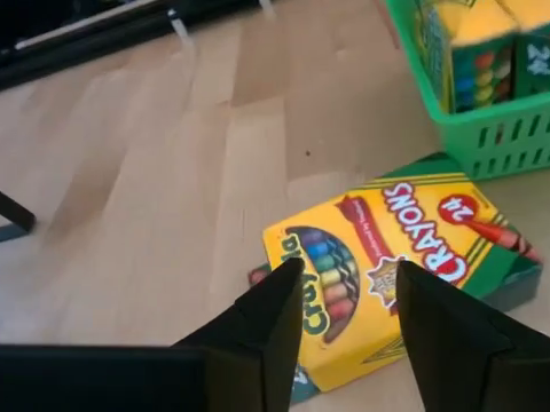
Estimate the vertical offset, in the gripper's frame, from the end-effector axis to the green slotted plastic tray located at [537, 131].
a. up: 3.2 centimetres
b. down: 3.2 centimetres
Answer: a.
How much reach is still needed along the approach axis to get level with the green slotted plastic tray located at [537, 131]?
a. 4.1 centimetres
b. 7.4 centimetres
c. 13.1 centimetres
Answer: b.
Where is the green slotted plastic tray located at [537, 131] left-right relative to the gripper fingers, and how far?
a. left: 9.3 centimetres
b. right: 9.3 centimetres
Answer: b.
